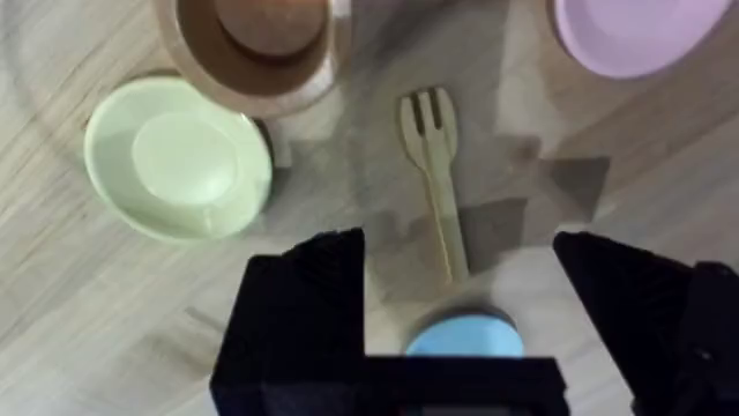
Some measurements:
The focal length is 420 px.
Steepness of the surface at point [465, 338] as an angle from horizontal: 10 deg
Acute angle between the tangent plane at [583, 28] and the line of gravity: 69 deg
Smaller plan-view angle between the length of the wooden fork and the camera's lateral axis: 73 deg
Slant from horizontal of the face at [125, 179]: 28 deg
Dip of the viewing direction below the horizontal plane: 61 deg
